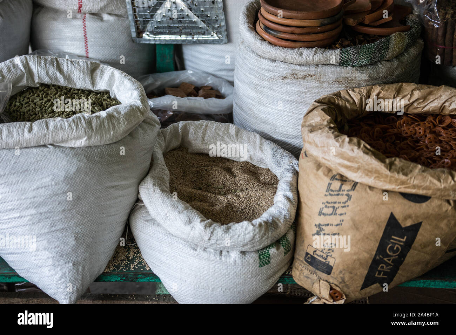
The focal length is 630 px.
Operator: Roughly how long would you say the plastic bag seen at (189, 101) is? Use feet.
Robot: 1.1
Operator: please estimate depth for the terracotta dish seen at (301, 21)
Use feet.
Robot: 5.6
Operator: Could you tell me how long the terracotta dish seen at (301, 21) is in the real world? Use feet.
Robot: 0.7
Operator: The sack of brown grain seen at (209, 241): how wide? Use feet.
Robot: 1.3
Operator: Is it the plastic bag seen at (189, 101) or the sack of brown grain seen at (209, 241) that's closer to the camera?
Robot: sack of brown grain
